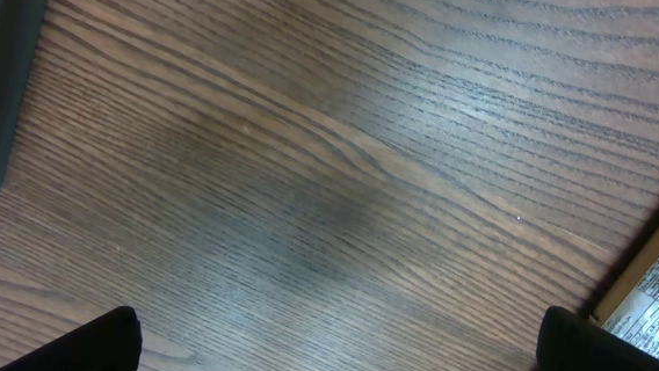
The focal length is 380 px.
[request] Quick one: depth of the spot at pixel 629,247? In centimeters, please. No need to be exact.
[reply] Roughly 20 centimeters
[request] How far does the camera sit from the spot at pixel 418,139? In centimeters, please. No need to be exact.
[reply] Roughly 19 centimeters
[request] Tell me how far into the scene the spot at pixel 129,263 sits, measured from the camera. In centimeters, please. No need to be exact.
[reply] Roughly 21 centimeters
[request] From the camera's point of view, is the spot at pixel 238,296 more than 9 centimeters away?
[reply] Yes
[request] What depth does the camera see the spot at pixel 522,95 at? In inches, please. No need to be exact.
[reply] Roughly 7 inches
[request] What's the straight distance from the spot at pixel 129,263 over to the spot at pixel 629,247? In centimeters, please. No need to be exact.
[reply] Roughly 27 centimeters
